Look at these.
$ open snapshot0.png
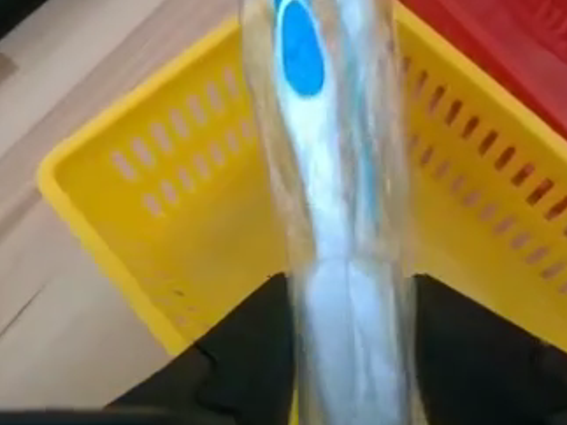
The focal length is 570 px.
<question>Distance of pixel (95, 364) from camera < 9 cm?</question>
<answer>no</answer>
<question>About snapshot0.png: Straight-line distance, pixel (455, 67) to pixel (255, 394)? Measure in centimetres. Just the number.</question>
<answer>12.4</answer>
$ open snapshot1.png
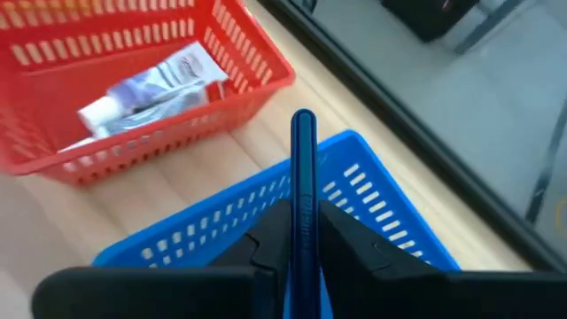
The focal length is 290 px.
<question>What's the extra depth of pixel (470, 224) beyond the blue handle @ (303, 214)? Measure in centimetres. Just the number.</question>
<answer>16.8</answer>
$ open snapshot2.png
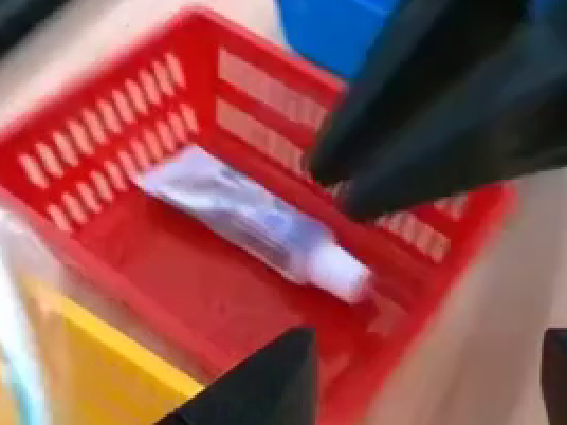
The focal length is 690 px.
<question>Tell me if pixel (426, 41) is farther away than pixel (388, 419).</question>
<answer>no</answer>
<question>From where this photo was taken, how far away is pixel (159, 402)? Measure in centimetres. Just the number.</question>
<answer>19.6</answer>
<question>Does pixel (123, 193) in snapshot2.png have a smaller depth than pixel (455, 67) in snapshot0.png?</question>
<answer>no</answer>
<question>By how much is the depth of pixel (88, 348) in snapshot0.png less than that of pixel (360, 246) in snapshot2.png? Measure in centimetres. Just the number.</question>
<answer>8.8</answer>
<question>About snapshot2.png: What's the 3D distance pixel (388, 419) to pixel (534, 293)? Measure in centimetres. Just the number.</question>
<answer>8.4</answer>
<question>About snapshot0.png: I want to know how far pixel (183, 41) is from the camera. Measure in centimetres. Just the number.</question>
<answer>23.5</answer>
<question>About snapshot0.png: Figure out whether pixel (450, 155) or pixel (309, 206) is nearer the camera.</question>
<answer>pixel (309, 206)</answer>
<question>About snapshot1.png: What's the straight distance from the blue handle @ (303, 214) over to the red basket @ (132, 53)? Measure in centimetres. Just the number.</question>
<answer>20.0</answer>
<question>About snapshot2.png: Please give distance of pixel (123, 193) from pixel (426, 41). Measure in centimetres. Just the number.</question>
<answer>16.9</answer>
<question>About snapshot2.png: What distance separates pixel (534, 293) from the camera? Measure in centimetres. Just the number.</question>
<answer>27.1</answer>
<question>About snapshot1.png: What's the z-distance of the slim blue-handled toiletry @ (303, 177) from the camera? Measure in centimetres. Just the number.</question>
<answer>9.9</answer>
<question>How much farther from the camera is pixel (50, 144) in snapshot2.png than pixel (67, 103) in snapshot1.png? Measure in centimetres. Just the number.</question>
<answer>7.0</answer>
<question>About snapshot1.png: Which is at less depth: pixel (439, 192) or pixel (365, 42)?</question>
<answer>pixel (439, 192)</answer>
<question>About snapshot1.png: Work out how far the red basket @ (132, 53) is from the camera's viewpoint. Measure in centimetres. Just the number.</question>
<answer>21.7</answer>
